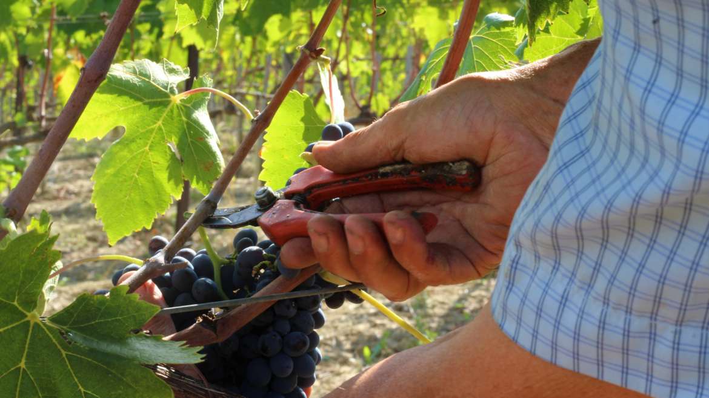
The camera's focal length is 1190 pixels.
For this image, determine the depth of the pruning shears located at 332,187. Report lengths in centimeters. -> Close to 81 cm.
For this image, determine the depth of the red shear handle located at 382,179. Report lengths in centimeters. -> Close to 80 cm.
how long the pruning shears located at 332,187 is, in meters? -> 0.19 m or so.
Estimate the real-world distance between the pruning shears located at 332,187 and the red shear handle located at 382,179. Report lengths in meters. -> roughly 0.03 m
